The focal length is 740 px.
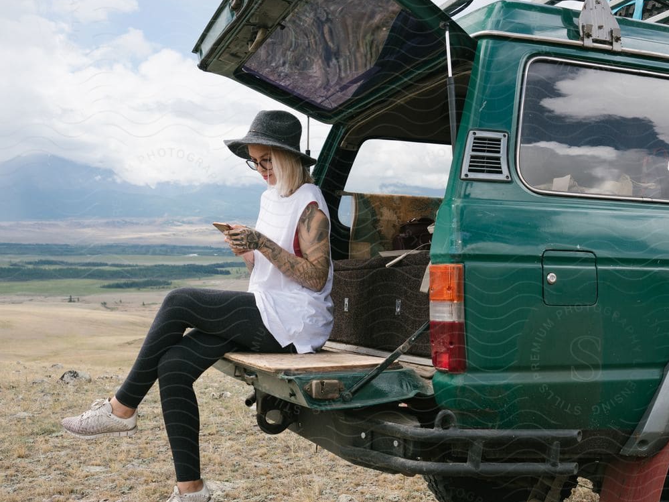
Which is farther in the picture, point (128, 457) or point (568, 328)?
point (128, 457)

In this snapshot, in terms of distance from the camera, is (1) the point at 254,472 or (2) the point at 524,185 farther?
(1) the point at 254,472

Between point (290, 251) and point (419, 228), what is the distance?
1.03 metres

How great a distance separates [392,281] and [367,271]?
261 mm

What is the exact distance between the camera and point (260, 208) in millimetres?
3793

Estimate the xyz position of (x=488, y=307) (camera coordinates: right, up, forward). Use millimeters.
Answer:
(522, -191, 2480)

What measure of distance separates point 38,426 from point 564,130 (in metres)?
5.84

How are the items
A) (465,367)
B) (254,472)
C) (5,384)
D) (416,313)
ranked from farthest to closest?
1. (5,384)
2. (254,472)
3. (416,313)
4. (465,367)

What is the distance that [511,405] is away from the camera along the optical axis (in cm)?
251

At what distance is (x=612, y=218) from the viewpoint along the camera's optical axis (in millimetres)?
2683

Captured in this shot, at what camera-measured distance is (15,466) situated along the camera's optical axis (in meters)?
5.67

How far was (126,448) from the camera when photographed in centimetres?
610

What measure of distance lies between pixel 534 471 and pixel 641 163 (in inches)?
50.9

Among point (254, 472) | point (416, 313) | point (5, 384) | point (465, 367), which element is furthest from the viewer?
point (5, 384)

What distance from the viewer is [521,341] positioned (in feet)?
8.22

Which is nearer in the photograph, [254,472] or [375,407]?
[375,407]

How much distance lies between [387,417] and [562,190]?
107 centimetres

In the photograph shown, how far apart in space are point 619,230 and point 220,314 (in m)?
1.72

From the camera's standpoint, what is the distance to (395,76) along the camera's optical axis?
3466 mm

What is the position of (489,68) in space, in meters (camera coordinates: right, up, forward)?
(0.56, 0.66, 2.70)

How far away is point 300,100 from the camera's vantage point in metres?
4.22

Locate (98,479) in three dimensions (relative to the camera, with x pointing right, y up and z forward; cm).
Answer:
(-166, -161, 527)

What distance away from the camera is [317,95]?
4.10 m
